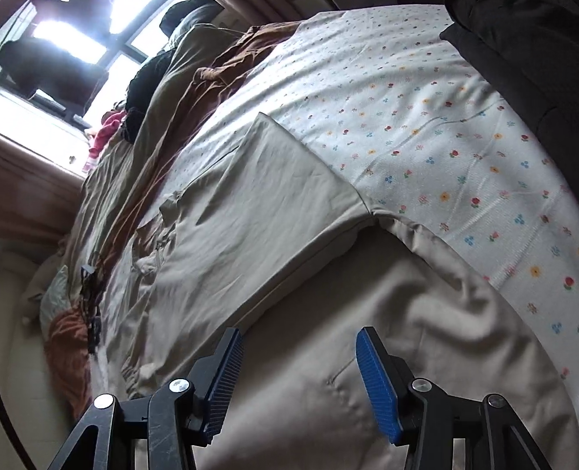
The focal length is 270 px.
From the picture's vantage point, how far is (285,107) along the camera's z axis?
38.8cm

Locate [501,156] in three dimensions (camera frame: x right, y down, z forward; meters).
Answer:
(0.158, -0.066, 0.150)

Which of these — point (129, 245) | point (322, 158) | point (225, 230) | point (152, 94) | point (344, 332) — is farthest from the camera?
point (152, 94)

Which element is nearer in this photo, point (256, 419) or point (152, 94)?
point (256, 419)

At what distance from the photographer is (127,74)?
5.345ft

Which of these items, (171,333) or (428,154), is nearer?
(428,154)

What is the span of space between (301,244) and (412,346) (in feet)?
0.438

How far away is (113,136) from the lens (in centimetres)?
123.9

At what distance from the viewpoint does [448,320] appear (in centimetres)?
13.1

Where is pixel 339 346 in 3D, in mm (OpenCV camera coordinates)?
(35, 77, 173)

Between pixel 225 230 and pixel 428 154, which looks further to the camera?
pixel 225 230

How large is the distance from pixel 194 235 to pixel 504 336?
405 millimetres

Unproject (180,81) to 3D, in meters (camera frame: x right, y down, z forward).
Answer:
(-0.381, -0.553, 0.779)

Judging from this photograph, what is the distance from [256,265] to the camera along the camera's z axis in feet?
0.918

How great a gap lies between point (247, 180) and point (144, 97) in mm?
910

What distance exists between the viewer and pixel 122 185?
80.1cm

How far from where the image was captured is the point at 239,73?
2.028 ft

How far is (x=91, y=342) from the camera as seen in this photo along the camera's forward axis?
0.657 meters

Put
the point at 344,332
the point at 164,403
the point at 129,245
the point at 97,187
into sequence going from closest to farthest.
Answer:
the point at 164,403 < the point at 344,332 < the point at 129,245 < the point at 97,187

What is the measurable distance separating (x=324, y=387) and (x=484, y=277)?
0.129m

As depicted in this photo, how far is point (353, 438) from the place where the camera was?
0.134 metres

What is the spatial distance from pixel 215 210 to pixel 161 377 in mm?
251

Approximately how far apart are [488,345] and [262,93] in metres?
0.524
